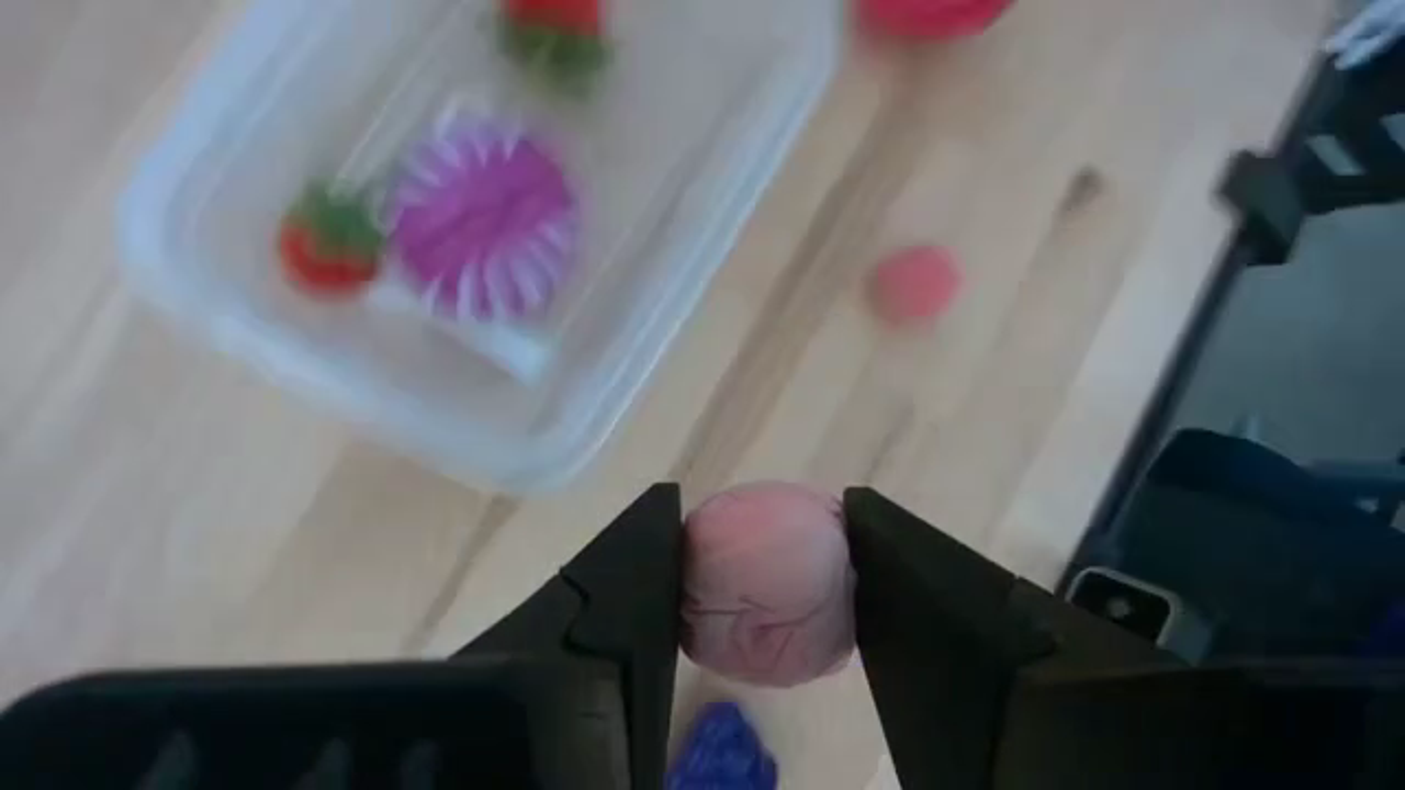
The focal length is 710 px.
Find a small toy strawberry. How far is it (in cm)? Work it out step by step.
Position in the image: (330, 238)
Edge pixels: (315, 292), (345, 195)
Size in the image = sqrt((345 - 315)^2 + (292 - 195)^2) = 102 px
Physical size: about 2.9 cm
Depth = focal length * physical size / size in the image = 710 * 2.9 / 102 = 20.2 cm
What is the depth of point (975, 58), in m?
0.283
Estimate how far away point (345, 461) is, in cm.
21.8
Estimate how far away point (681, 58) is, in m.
0.242
